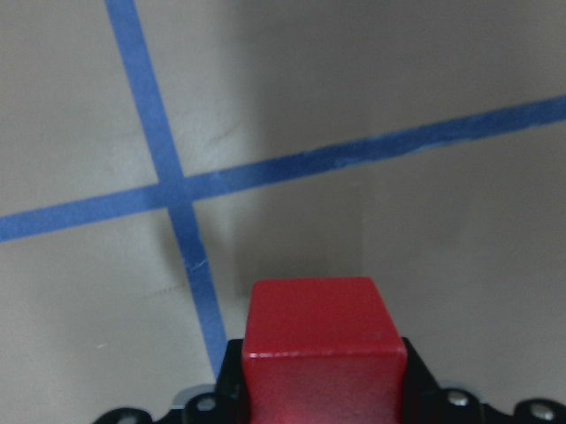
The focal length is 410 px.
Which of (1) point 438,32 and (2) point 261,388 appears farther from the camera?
(1) point 438,32

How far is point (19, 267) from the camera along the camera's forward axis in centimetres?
16.3

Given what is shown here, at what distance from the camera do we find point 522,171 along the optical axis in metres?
0.168

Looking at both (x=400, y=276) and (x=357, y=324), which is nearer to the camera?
(x=357, y=324)

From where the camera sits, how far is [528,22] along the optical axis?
0.151m

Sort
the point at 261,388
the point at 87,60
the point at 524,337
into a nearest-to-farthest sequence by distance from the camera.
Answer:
the point at 261,388
the point at 87,60
the point at 524,337

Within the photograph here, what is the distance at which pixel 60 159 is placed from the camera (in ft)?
0.500

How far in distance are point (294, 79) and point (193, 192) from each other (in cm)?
5.7

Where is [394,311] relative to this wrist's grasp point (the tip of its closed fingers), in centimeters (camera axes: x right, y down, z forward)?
(3.6, -1.4, 2.2)

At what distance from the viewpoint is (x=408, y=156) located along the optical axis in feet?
0.533

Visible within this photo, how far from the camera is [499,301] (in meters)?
0.185

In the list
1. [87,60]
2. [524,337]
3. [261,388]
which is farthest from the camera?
[524,337]

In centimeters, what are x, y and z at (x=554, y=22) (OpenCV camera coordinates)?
(10.0, -7.1, 15.2)

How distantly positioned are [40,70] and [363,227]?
0.134 meters

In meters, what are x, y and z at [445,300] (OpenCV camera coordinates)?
(0.071, 0.039, 0.182)

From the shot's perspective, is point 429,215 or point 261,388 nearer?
point 261,388

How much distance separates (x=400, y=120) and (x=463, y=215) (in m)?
0.050

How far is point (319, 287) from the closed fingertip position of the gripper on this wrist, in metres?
0.030

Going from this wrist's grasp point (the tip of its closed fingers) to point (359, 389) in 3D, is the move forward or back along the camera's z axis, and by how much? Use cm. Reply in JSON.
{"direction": "back", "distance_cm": 3.6}

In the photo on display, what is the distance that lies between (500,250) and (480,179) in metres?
0.034

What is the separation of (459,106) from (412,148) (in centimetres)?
2.4

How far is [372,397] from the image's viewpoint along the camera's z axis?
0.412 ft

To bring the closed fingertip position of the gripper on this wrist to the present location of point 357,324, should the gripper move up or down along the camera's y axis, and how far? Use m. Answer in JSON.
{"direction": "up", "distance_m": 0.022}

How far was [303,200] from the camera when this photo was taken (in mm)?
164

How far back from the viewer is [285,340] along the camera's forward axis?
125 millimetres

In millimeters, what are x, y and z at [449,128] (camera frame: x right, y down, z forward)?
(64, -33, 161)
